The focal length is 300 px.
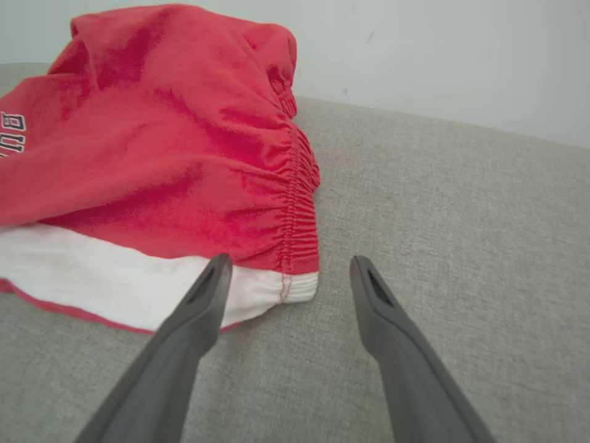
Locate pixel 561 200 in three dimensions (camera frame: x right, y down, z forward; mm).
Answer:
(183, -15, 204)

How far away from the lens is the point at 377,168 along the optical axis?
0.222 meters

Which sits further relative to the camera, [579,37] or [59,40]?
[59,40]

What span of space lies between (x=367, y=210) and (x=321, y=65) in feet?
1.485

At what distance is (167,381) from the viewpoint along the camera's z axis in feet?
0.210

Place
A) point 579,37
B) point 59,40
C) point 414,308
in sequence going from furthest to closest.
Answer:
point 59,40, point 579,37, point 414,308

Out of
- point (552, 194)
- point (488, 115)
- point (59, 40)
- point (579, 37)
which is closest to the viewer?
point (552, 194)

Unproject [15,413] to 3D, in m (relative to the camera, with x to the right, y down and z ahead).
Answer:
(-0.121, 0.083, 0.118)

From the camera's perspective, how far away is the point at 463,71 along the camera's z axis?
0.491 meters

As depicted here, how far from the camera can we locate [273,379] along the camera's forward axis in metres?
0.120

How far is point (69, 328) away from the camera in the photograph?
0.467 ft

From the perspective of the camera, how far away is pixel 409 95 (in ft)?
1.774

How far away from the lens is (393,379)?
7.2cm

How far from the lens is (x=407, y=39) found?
48.9 centimetres

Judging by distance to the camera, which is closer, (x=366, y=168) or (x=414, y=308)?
(x=414, y=308)

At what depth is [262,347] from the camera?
0.423ft

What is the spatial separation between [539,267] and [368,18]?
0.474 m

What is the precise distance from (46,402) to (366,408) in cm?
13.6

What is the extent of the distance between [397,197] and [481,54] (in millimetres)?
422

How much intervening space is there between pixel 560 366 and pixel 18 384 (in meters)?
0.242

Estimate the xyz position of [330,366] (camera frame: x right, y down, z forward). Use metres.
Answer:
(0.015, 0.061, 0.123)
